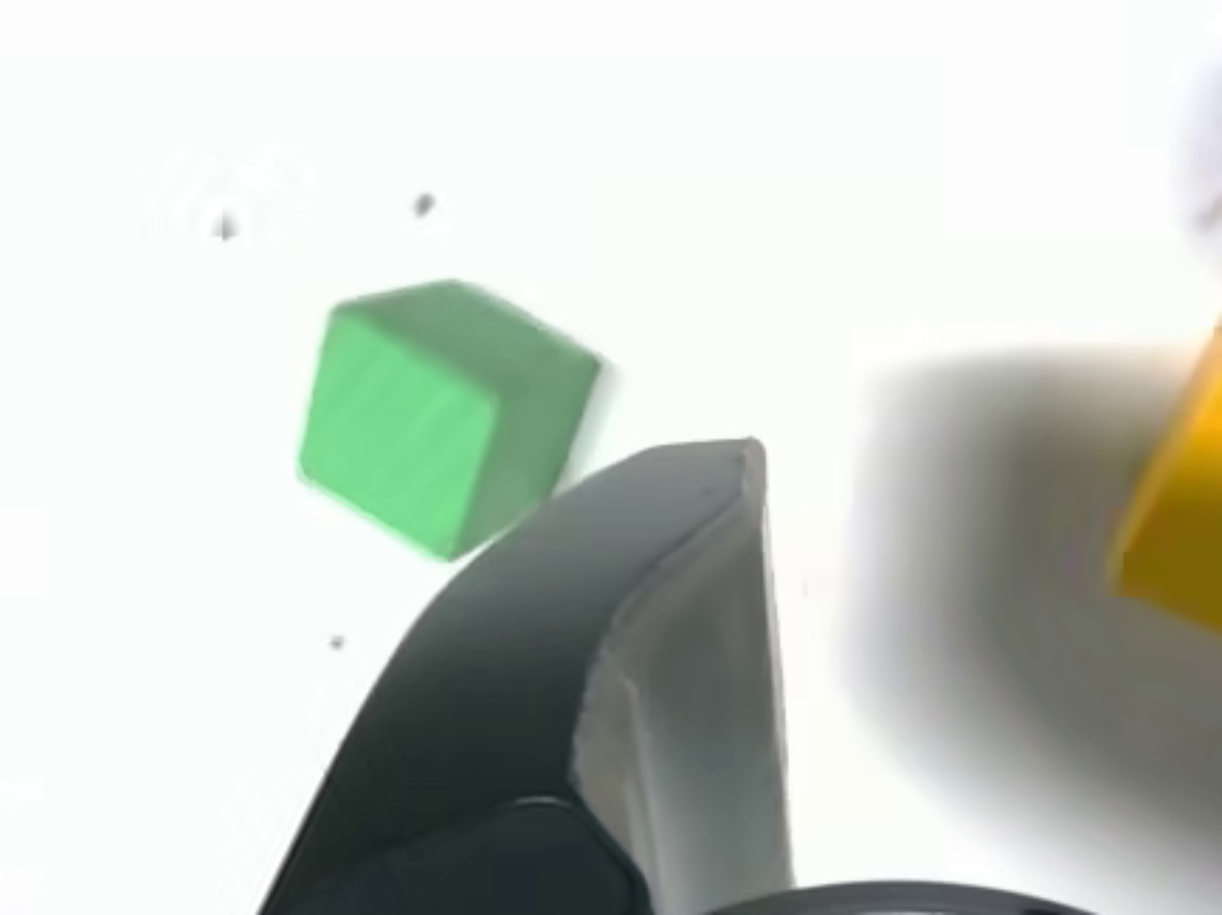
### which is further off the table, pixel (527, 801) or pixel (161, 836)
pixel (527, 801)

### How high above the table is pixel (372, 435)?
4.1 centimetres

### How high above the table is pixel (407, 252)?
0.0 centimetres

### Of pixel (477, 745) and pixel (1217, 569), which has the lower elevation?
pixel (1217, 569)

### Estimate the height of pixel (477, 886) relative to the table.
16.2 centimetres

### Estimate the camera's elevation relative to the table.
20.9 centimetres

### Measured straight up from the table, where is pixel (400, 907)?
16.5 centimetres

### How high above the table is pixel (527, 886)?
16.1 centimetres

